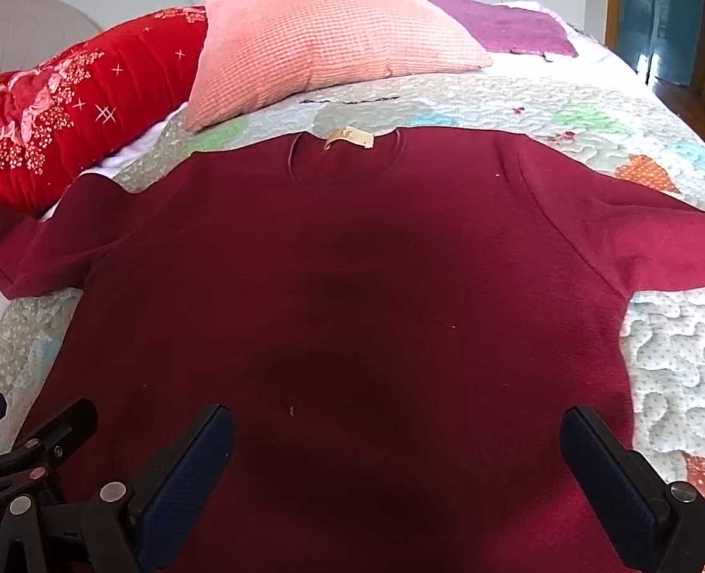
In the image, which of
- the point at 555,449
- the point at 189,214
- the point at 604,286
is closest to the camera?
the point at 555,449

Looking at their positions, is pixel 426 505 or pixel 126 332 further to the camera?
pixel 126 332

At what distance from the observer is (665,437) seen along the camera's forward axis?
4.93 inches

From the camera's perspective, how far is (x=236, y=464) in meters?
0.15

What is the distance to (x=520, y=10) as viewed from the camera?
0.68 metres

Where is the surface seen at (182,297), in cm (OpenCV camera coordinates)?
(-10.8, 0.6, 23.1)

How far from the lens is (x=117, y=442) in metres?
0.17

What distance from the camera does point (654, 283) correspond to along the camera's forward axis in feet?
0.57

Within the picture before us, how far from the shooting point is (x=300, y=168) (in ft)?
1.08

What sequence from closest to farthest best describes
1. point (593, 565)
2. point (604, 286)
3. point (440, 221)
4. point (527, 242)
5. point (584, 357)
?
point (593, 565) → point (584, 357) → point (604, 286) → point (527, 242) → point (440, 221)

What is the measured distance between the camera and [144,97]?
498 mm

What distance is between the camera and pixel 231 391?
17.8 cm

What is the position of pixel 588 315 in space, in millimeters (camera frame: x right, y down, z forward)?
(118, 14, 170)

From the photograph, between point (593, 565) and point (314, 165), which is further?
point (314, 165)

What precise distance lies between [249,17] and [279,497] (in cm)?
53.4

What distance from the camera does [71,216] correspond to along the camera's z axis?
0.29 metres

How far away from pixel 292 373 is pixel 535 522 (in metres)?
0.13

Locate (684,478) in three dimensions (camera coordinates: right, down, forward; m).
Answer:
(0.144, 0.085, 0.108)

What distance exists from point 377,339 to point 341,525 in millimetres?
89

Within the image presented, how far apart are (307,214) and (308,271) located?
0.06 metres

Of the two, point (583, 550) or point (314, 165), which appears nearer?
point (583, 550)

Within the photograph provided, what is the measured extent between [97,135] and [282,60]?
296 mm

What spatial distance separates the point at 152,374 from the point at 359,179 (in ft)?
0.66
